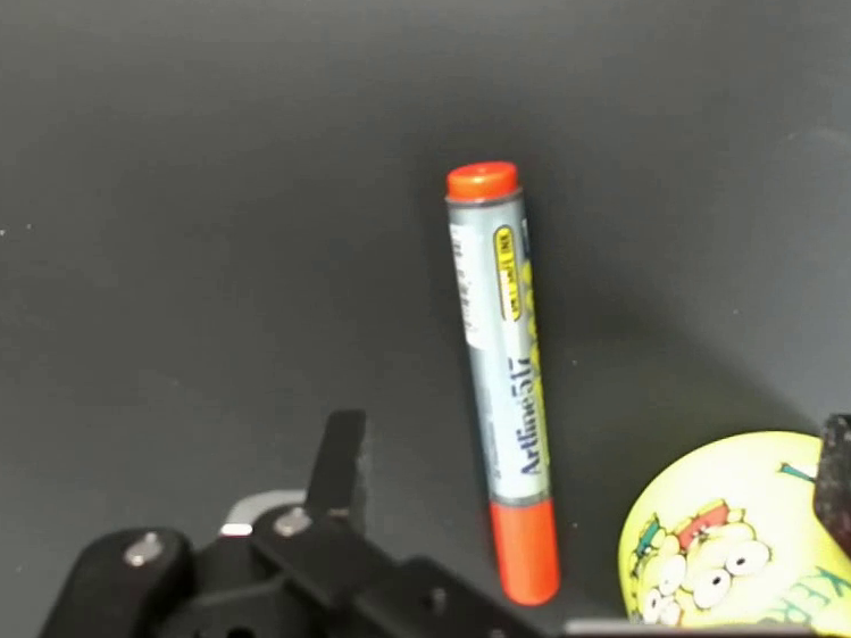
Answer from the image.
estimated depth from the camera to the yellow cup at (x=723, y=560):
20.2 centimetres
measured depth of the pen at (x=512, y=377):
21.9 centimetres
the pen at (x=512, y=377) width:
1.8 centimetres
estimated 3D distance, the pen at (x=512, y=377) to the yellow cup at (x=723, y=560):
6.8 centimetres
